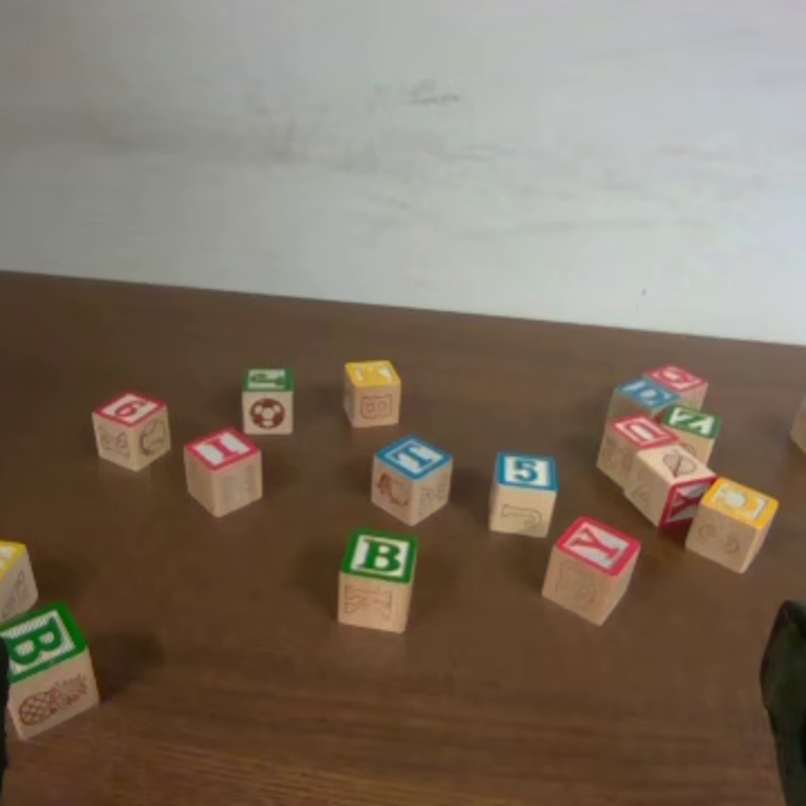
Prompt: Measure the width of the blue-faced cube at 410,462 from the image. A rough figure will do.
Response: 4 centimeters

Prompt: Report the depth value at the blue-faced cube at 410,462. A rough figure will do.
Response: Around 37 centimeters.

